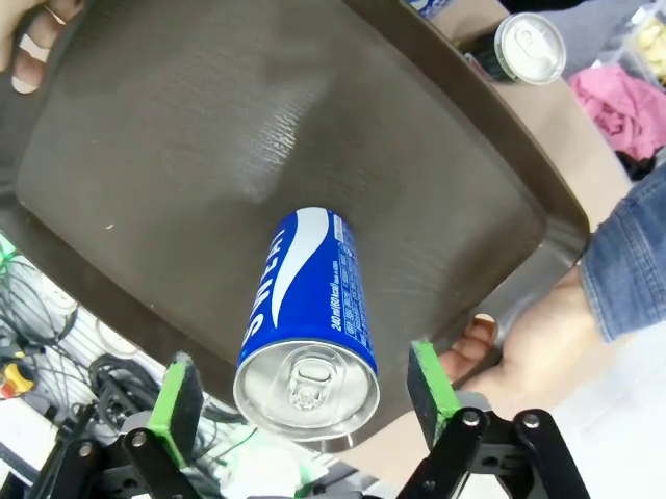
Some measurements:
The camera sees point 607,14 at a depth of 91.1cm.
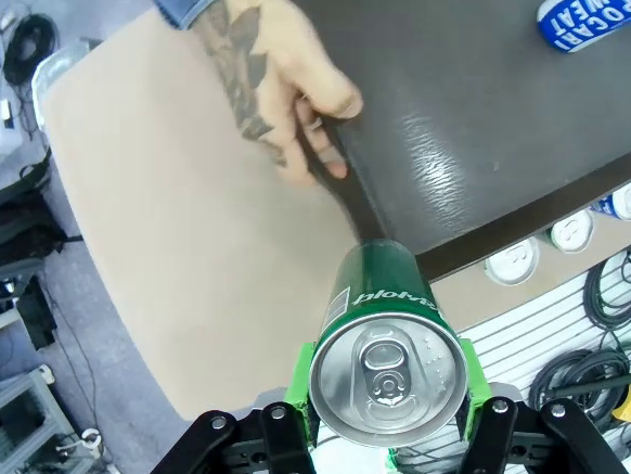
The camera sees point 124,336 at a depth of 160.1cm.
